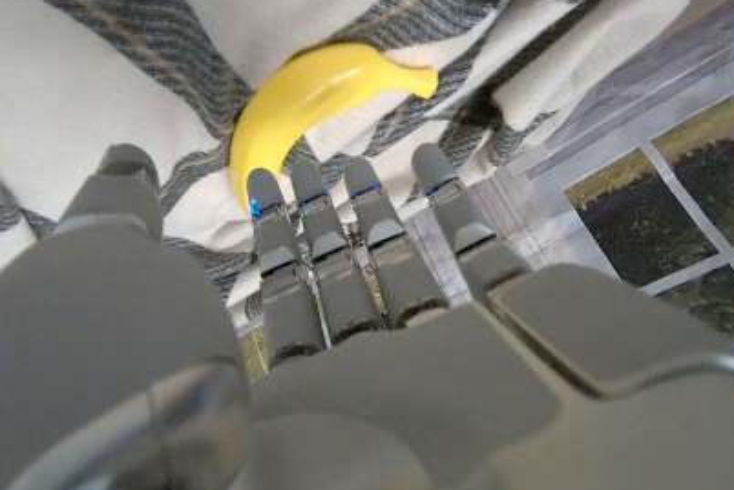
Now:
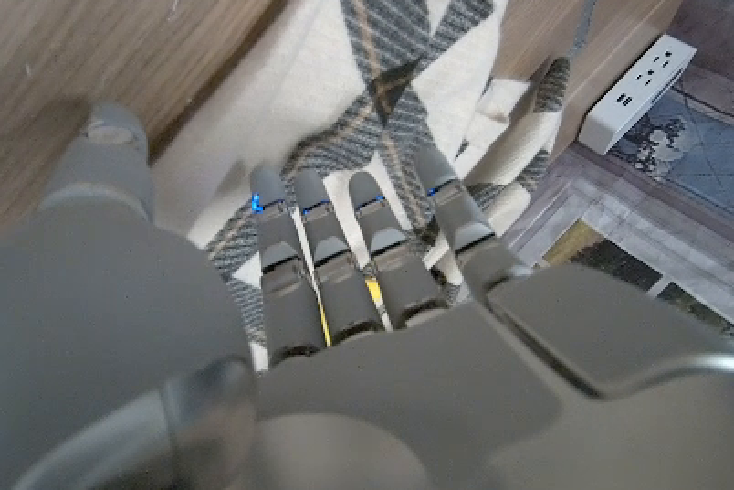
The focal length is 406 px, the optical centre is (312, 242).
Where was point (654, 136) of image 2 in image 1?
out of view
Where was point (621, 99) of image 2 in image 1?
out of view
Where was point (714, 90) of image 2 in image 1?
out of view
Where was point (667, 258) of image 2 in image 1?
out of view
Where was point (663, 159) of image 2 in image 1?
out of view
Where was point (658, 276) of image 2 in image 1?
out of view
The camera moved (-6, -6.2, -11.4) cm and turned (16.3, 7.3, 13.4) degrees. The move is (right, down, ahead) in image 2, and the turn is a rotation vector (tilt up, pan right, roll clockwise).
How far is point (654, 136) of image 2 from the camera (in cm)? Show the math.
Match in image 1: out of view, so can't triangulate
Estimated depth ≈ 59.4 cm
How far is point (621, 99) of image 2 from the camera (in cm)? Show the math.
Match in image 1: out of view, so can't triangulate
Estimated depth ≈ 54.8 cm
